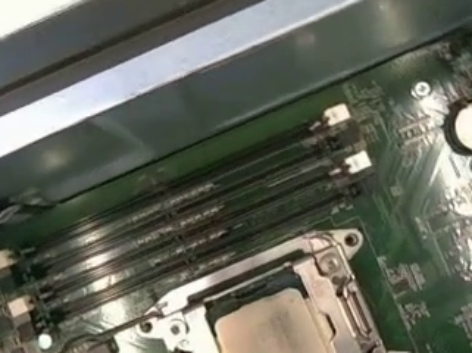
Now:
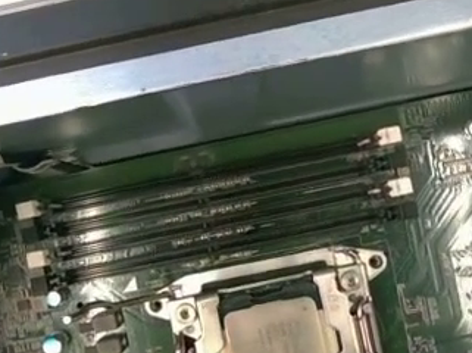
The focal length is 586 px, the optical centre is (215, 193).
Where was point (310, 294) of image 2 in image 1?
[294, 285]
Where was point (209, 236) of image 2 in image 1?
[184, 248]
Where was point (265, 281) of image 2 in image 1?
[247, 281]
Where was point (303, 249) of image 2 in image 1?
[278, 242]
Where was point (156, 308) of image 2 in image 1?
[147, 329]
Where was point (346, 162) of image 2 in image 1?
[302, 148]
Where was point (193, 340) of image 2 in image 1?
out of view
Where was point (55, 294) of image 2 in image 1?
[45, 337]
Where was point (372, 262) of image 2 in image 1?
[348, 241]
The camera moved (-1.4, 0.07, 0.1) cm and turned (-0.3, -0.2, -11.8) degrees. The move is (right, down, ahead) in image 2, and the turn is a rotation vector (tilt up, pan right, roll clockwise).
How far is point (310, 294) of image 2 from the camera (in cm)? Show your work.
Same point in image 1: (294, 285)
Lens distortion: small
Without the rotation = (294, 285) rotated by (0.3, 0.2, 11.8) degrees = (276, 296)
Shift in x = 276 − 310 = -34 px
Pixels from centre = 276 − 215 = 61 px
Depth = (focal length × move right − pixels from centre × move ahead) ÷ shift = (586 × (-1.4) − 61 × 0.1) ÷ (-34) = (-820.4 − 6.1) ÷ (-34) = -826.5 ÷ (-34) = 24.3 cm
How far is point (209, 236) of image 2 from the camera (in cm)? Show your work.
Same point in image 1: (184, 248)
Lens distortion: small
Without the rotation = (184, 248) rotated by (0.3, 0.2, 11.8) degrees = (176, 238)
Shift in x = 176 − 209 = -33 px
Pixels from centre = 176 − 215 = -39 px
Depth = (focal length × move right − pixels from centre × move ahead) ÷ shift = (586 × (-1.4) − (-39) × 0.1) ÷ (-33) = (-820.4 − (-3.9)) ÷ (-33) = -816.5 ÷ (-33) = 24.7 cm
